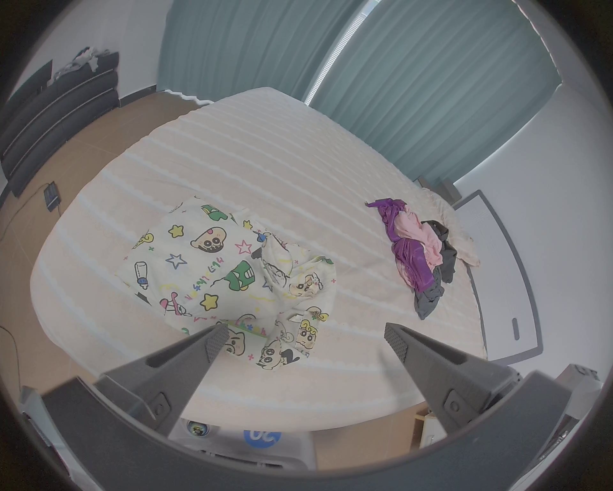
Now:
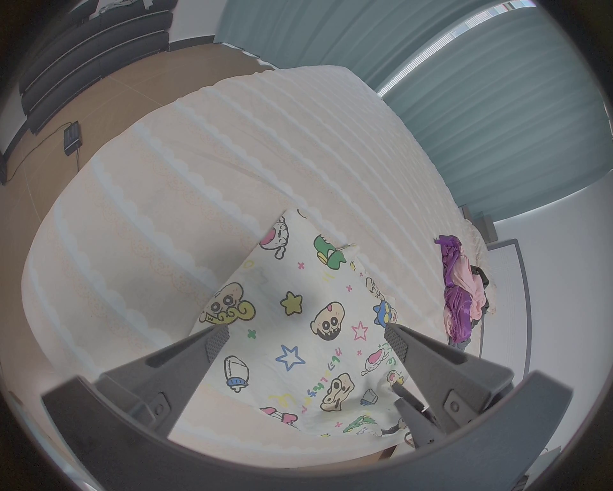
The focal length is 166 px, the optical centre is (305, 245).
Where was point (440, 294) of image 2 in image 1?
[384, 249]
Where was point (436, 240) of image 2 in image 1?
[368, 203]
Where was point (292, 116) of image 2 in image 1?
[204, 140]
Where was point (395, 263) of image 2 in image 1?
[305, 222]
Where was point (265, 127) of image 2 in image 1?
[182, 153]
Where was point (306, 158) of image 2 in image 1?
[212, 165]
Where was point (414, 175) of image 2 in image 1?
[336, 157]
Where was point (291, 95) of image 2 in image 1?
[205, 125]
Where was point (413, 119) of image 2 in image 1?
[344, 113]
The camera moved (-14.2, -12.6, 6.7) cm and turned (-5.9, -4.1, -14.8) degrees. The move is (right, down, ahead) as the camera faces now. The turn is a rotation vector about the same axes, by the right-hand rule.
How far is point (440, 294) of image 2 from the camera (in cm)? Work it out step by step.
In image 1: (384, 249)
Lens distortion: too large to triangulate
Depth ~ 42.6 cm
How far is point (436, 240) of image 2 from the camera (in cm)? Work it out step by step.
In image 1: (368, 203)
Lens distortion: too large to triangulate
Depth ~ 49.2 cm
